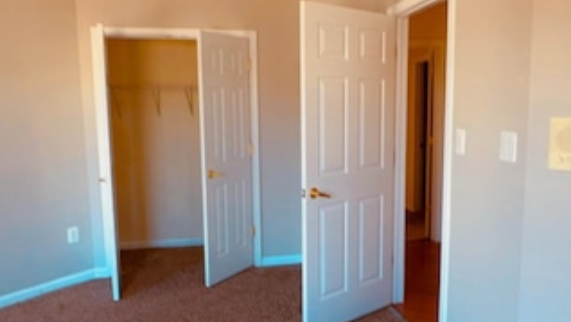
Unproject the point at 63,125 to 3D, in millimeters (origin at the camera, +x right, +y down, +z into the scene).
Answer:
(-1746, -282, 3761)

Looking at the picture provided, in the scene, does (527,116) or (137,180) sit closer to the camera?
(527,116)

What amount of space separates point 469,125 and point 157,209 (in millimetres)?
3546

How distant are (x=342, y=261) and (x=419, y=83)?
331 cm

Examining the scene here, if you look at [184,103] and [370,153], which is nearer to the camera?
[370,153]

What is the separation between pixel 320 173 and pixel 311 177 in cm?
7

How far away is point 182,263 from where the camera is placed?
4.32 m

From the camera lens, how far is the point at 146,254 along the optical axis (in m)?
4.64

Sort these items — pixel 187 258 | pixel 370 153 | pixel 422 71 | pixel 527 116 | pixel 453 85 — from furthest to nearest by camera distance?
pixel 422 71 → pixel 187 258 → pixel 370 153 → pixel 453 85 → pixel 527 116

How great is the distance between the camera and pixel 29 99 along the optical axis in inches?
140

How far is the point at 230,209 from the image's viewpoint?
390 cm

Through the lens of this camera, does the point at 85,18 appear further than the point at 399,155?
Yes

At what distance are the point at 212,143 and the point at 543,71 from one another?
99.3 inches

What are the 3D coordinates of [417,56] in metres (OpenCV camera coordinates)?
(1.47, -1.15, 5.06)

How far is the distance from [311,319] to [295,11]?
254 centimetres

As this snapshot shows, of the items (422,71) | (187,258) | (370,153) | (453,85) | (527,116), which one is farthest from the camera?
(422,71)

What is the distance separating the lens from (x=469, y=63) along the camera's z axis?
2.18 meters

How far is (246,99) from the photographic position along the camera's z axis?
13.1 ft

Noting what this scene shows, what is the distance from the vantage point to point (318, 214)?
278 centimetres

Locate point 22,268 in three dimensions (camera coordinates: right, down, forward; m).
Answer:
(-1.99, 0.82, 3.60)

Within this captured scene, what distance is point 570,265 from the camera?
1.73 metres

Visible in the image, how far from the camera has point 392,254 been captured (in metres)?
3.20

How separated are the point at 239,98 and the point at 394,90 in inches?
56.3
